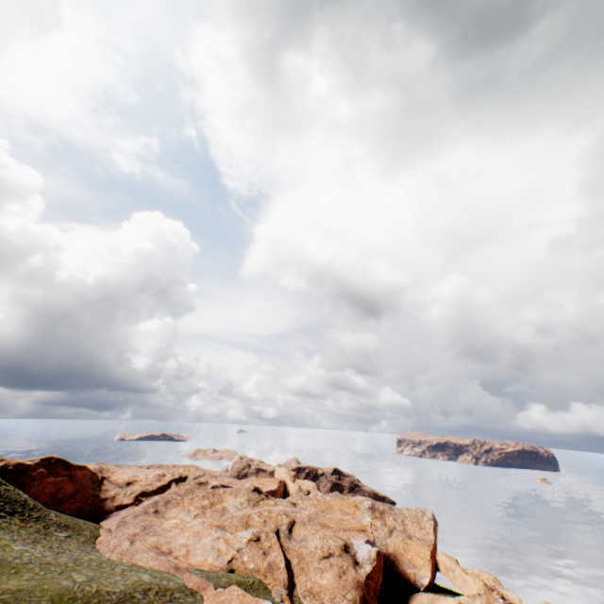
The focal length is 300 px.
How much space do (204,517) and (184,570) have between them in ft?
67.4

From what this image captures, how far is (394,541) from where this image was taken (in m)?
55.9

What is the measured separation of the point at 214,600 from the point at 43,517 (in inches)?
974

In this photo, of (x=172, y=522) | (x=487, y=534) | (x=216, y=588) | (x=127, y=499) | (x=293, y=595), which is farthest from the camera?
(x=487, y=534)

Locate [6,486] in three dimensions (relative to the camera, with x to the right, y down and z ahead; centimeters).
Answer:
(-3386, 2112, 3456)

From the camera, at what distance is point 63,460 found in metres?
48.7

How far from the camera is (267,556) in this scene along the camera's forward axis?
34.5 meters

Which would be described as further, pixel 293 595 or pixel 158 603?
pixel 293 595

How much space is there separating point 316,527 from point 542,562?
57.9 metres

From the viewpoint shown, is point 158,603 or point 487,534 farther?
point 487,534

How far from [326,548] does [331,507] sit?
1711 centimetres

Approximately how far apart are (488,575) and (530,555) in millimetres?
29227

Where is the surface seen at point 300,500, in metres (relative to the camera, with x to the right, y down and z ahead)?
(-0.29, 40.46, 61.50)

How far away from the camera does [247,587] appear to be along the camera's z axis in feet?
93.2

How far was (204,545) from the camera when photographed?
117 feet

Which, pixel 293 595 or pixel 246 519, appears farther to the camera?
pixel 246 519

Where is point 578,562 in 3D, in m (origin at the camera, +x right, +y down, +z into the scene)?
(58.67, 55.26, 64.19)

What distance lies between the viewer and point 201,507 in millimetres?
50781

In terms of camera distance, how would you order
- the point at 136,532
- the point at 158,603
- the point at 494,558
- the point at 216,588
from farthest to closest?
1. the point at 494,558
2. the point at 136,532
3. the point at 216,588
4. the point at 158,603

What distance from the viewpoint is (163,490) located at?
2525 inches

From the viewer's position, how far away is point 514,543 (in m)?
72.1

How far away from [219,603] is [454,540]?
238ft

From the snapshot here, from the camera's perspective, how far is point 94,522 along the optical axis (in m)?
46.2
